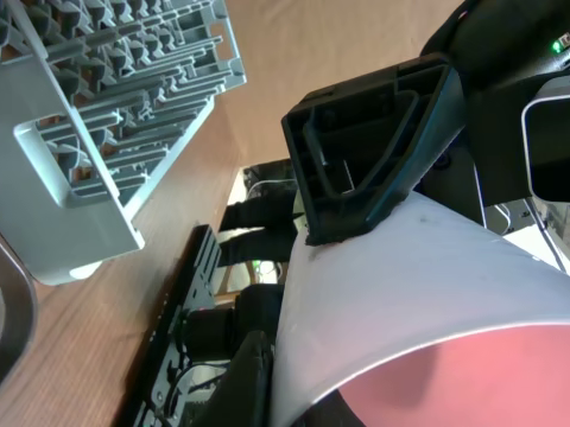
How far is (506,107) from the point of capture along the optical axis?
149mm

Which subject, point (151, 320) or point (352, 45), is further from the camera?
point (352, 45)

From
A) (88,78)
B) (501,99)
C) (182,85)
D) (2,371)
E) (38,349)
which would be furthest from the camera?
(182,85)

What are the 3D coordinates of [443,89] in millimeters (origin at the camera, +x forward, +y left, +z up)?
(113, -46, 36)

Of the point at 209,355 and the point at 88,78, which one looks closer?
the point at 88,78

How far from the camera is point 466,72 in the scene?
0.655 feet

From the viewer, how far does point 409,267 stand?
0.227 feet

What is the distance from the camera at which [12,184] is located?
25.3 cm

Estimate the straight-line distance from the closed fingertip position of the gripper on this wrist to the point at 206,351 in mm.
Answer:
387

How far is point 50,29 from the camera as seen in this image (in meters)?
0.339

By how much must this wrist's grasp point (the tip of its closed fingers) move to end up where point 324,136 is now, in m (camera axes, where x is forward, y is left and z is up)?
(0.046, -0.019, 0.062)

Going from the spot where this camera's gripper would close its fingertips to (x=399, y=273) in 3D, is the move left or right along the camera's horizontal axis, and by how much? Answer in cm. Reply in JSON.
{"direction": "right", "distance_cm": 2.4}

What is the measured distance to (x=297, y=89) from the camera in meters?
0.875

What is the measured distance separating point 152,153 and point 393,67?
29.1cm

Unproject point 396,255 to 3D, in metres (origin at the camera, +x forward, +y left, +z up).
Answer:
(0.076, -0.021, -0.008)

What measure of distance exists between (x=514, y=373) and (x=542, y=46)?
0.533 ft

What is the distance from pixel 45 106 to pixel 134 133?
23.6 centimetres

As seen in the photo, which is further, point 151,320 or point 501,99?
point 151,320

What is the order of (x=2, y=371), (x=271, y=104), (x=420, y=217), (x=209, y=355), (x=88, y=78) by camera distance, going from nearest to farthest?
(x=420, y=217) < (x=2, y=371) < (x=88, y=78) < (x=209, y=355) < (x=271, y=104)

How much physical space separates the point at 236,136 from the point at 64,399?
0.723 meters

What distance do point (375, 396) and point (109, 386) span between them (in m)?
0.343

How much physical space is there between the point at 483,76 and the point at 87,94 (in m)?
0.357

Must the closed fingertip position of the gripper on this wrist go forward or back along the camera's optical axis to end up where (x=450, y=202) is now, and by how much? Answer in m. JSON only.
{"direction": "forward", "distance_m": 0.061}

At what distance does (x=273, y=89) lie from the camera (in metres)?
0.876

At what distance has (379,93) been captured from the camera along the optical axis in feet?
0.420

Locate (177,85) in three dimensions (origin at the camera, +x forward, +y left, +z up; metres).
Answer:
(0.590, 0.166, 0.197)

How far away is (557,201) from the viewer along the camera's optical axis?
0.151 metres
